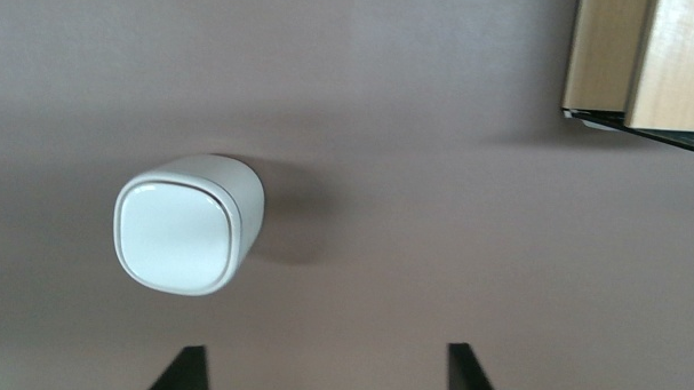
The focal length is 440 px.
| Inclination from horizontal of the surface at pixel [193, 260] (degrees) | 3 |
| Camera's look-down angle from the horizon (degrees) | 73 |
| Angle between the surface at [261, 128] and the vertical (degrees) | 90 |
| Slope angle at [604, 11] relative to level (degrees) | 55 |
